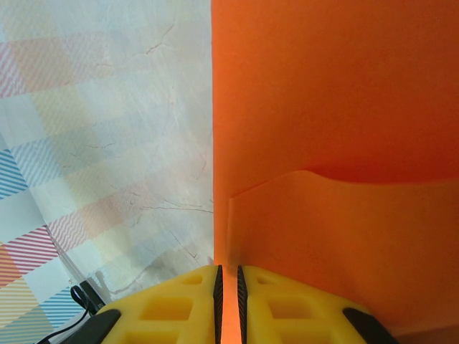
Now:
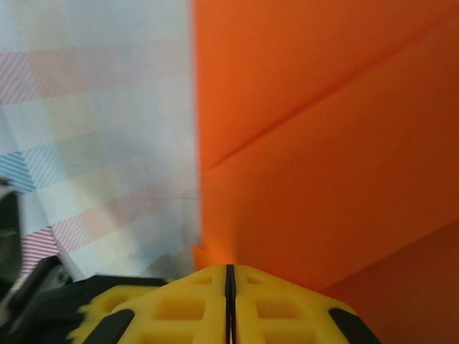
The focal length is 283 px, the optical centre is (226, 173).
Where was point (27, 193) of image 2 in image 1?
[20, 192]
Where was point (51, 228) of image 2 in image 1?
[47, 227]
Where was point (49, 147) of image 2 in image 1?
[39, 143]
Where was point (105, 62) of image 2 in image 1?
[94, 50]
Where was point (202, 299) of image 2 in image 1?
on the gripper
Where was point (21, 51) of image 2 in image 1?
[2, 41]
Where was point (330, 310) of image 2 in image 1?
on the gripper
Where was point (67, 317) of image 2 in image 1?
out of view
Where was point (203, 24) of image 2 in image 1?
out of view
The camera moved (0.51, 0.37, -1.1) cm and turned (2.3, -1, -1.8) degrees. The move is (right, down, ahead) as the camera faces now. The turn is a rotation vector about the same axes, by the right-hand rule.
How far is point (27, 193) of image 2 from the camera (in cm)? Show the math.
Same point in image 1: (20, 192)
Lens distortion: small
With the camera's turn undone = (20, 192) rotated by (-2.3, 1, 1.8) degrees = (26, 197)
Parallax in y = 197 − 193 = 4 px, too small to triangulate
Depth ≈ 55.3 cm
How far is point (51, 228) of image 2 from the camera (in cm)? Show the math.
Same point in image 1: (47, 227)
Lens distortion: small
With the camera's turn undone = (47, 227) rotated by (-2.3, 1, 1.8) degrees = (51, 233)
Parallax in y = 233 − 228 = 5 px, too small to triangulate
Depth ≈ 58.9 cm
